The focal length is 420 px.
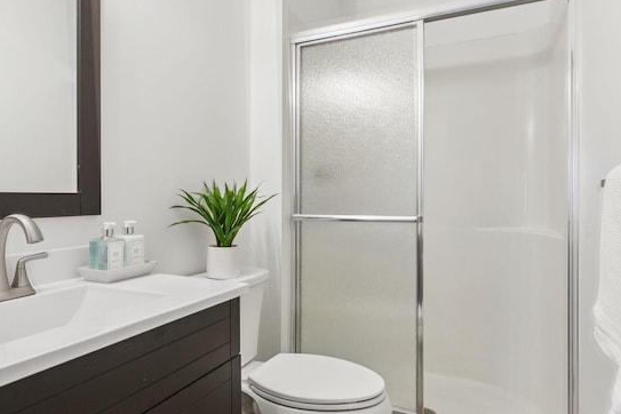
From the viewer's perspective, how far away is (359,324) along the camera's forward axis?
1970mm

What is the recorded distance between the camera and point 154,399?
2.73 feet

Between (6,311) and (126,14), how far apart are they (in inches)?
38.2

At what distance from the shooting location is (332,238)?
2005 mm

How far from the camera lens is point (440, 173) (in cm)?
251

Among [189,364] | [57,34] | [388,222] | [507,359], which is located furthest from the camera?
[507,359]

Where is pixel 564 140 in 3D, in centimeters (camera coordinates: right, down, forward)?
(122, -32, 207)

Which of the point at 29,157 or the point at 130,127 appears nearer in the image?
the point at 29,157

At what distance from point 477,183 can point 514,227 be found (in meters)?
0.30

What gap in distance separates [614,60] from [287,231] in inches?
53.7

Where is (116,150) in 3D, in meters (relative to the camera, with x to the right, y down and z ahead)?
(-0.61, -0.18, 1.30)

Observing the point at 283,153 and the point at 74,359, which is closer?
the point at 74,359

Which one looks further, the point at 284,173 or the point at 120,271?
the point at 284,173

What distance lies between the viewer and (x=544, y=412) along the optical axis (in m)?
2.05

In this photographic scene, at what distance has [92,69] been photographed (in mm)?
1193

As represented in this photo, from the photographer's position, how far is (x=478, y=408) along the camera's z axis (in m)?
2.09

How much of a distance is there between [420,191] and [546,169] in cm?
87

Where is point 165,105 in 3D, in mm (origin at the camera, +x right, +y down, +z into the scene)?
(-526, -366, 1491)

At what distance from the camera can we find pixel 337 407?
128cm

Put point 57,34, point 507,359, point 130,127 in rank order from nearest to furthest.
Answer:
point 57,34
point 130,127
point 507,359

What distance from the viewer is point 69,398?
2.17ft

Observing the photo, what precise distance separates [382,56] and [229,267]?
116 cm

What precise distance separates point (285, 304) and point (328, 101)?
3.27 ft
